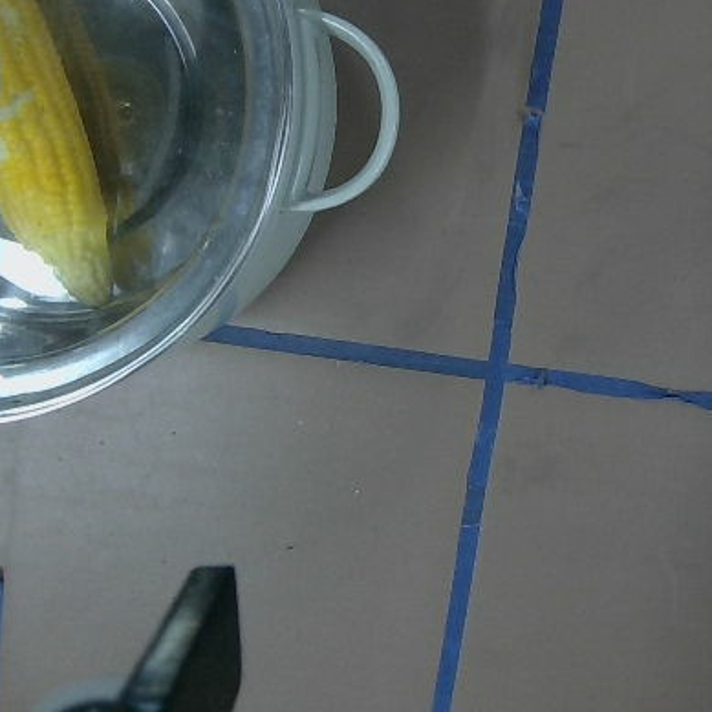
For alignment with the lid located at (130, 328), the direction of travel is left.
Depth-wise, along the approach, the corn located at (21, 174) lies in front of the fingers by 18 cm.
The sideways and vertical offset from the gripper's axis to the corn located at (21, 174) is 17 cm left and 8 cm up.
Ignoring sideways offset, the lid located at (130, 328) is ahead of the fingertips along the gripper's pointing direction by 15 cm.
